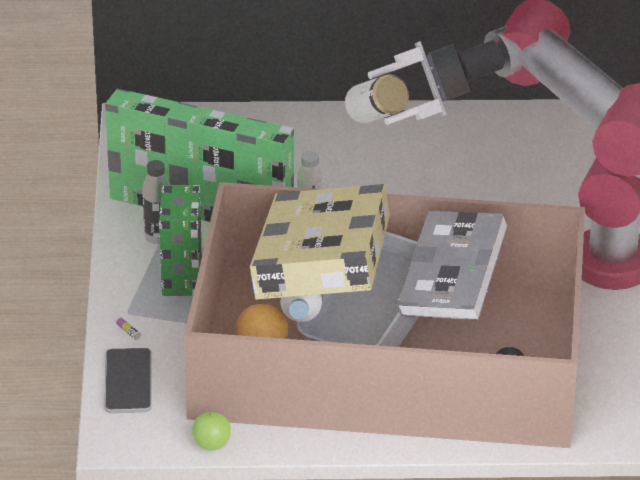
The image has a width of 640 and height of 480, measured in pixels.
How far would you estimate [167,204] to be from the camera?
14.675 feet

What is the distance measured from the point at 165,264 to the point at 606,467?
809 mm

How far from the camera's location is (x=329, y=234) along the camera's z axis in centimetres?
428.5

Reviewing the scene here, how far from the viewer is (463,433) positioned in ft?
13.916

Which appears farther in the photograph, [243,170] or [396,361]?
[243,170]

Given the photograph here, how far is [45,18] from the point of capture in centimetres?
643.0

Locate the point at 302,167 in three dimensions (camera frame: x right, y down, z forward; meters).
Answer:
(-0.030, -0.123, 4.659)

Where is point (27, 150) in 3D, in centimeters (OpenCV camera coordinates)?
(-64.2, -19.6, 600.4)

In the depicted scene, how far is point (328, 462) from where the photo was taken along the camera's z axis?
13.807ft

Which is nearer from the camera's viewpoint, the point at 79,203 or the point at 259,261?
the point at 259,261

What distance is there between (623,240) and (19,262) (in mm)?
1618

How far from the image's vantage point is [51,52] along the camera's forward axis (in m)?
6.315

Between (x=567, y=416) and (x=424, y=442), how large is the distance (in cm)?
22.7

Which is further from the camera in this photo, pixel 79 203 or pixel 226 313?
pixel 79 203

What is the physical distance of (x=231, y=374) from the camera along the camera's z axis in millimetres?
4219

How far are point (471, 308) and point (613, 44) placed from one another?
2.857 ft

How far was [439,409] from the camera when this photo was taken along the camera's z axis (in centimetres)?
421.7
